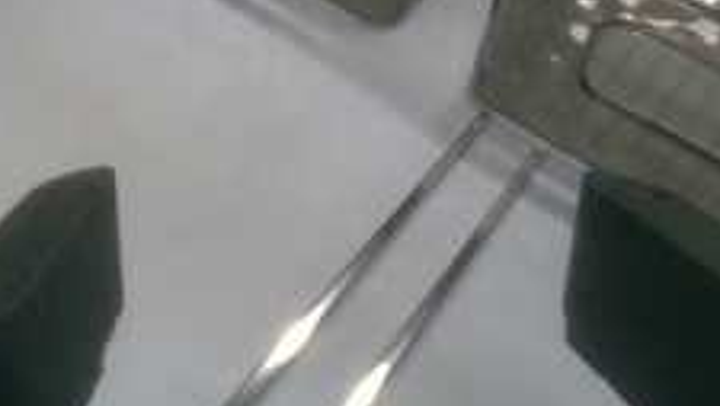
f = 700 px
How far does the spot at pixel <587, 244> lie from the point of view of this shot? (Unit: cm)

Approximately 9.7 cm.

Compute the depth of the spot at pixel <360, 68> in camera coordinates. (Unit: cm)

It's about 25.8 cm away.

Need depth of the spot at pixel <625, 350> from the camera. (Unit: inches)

Around 3.6 in.

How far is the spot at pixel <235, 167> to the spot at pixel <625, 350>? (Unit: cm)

roughly 16.2 cm

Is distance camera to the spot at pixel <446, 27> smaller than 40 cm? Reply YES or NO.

YES

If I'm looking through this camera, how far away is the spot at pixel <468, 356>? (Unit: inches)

That's 8.2 in.

